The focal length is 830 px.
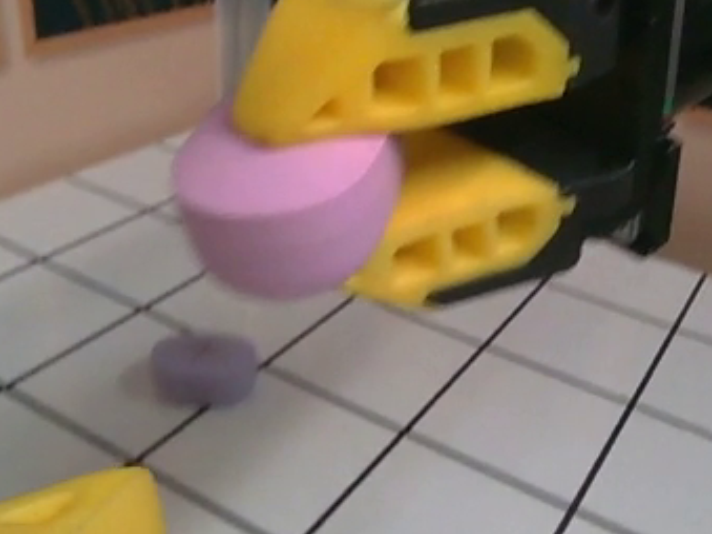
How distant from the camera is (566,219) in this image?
18.7 cm

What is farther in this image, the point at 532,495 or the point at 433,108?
the point at 532,495

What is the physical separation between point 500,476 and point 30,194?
45.3 cm

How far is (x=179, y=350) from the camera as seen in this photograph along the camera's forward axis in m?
0.480

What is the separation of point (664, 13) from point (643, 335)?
423mm

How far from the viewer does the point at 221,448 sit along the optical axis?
0.452 meters

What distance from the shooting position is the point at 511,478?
1.439 feet

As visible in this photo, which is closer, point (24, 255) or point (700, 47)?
point (700, 47)

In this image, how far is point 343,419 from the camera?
1.557 feet

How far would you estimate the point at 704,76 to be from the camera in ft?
0.669

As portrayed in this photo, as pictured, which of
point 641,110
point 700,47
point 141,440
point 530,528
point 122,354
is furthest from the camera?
point 122,354

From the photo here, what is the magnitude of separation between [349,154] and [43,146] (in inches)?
24.64

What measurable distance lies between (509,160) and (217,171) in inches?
2.75

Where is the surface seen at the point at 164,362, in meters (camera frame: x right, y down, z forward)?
(-0.103, 0.051, 0.472)

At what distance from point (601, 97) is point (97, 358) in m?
0.399

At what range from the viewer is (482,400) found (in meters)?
0.492

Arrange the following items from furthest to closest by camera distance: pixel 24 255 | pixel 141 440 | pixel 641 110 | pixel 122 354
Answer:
1. pixel 24 255
2. pixel 122 354
3. pixel 141 440
4. pixel 641 110

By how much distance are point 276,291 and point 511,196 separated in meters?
0.056

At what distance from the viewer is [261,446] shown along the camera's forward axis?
45.4cm

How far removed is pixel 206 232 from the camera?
15.4cm

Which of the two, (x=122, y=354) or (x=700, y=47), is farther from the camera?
(x=122, y=354)

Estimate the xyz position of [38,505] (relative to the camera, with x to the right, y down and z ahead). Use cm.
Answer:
(-2.9, 2.2, 8.2)

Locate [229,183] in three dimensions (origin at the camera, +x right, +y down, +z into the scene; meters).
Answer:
(-0.022, -0.015, 0.153)
